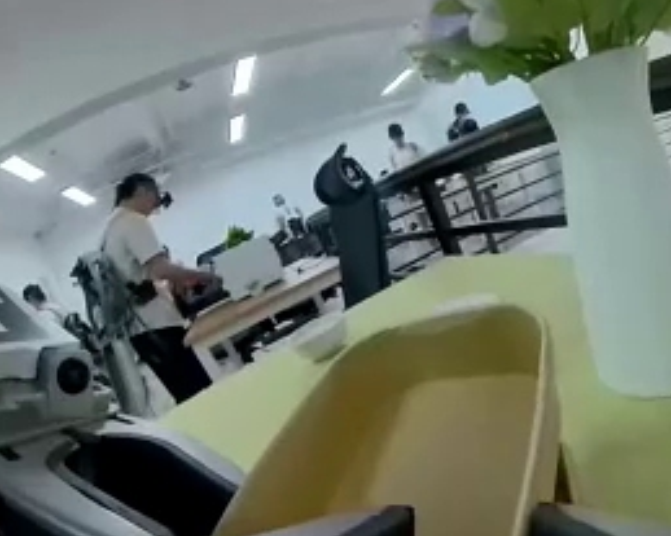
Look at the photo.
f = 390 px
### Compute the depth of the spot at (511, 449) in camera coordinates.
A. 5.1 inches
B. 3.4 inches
A

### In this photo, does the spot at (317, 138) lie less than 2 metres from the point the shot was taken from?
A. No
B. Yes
A

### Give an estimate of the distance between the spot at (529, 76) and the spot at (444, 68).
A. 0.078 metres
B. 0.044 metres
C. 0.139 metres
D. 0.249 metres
A

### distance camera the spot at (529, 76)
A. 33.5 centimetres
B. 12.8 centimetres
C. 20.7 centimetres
C

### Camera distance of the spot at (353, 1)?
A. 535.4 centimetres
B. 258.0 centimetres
B

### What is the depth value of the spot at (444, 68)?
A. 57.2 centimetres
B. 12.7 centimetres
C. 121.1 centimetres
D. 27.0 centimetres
D

